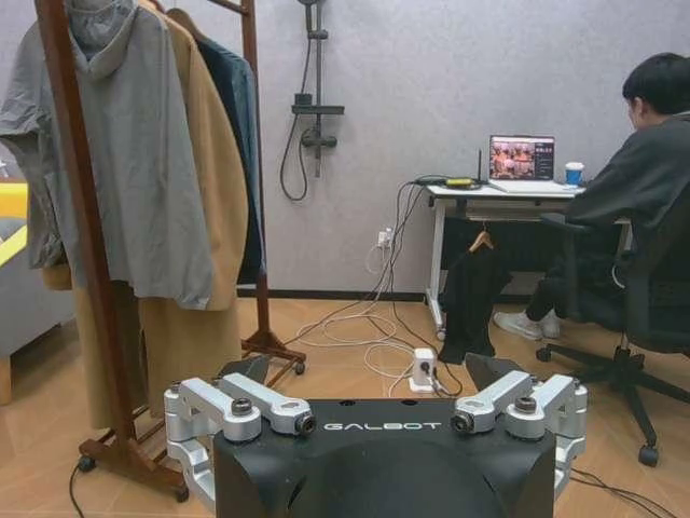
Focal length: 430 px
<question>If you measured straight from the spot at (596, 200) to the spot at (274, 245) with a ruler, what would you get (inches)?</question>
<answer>About 65.4 inches</answer>
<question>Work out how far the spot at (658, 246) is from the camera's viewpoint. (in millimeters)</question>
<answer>About 1248 millimeters</answer>
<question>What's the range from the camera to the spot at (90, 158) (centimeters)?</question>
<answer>About 93.9 centimeters</answer>
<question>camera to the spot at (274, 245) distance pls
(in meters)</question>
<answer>About 2.480 meters</answer>
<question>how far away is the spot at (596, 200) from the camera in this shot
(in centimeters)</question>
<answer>About 137.7 centimeters</answer>
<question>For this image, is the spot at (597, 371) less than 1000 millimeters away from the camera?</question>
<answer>Nope</answer>
